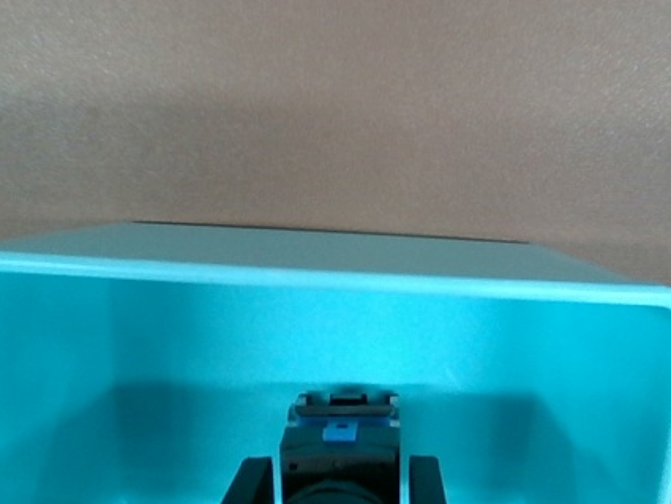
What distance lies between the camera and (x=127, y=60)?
0.560 feet

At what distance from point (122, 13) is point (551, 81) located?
0.384 feet

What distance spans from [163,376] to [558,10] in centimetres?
15.4

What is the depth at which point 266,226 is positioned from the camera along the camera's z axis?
0.18 metres

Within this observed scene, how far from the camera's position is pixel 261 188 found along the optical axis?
175 millimetres

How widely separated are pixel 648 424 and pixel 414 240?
7.7 centimetres

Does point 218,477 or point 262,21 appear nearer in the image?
point 262,21

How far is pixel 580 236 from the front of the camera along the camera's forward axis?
17.2 cm

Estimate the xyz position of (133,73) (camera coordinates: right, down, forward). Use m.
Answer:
(-0.055, -0.049, 0.171)

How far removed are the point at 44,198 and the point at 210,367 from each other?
2.67 inches

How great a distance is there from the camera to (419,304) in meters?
0.18

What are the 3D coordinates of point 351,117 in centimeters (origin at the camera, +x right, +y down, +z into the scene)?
(0.5, -3.7, 16.9)

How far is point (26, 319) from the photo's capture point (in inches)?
5.74

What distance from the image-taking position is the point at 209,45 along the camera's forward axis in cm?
16.8

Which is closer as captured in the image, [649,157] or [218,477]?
[649,157]

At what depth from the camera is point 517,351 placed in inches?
7.01

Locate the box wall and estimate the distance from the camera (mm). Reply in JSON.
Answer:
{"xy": [29, 348], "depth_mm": 147}
